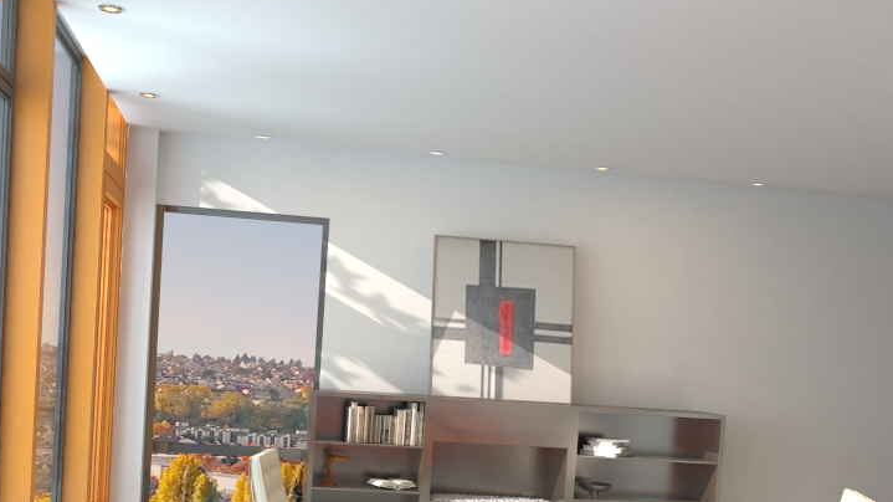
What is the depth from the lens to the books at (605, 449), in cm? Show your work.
Edge pixels: (582, 448), (630, 452)
Actual size parallel to the image plane ≈ 39.8 cm
Size in the image = √((630 − 582)² + (452 − 448)²) = 48 px
Focal length ≈ 1100 px
Distance from the camera = focal length × actual size / size in the image = 1100 × 39.8 / 48 = 912.1 cm
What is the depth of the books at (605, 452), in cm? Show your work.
Edge pixels: (580, 451), (631, 452)
Actual size parallel to the image plane ≈ 41.9 cm
Size in the image = √((631 − 580)² + (452 − 451)²) = 51 px
Distance from the camera = focal length × actual size / size in the image = 1100 × 41.9 / 51 = 903.7 cm
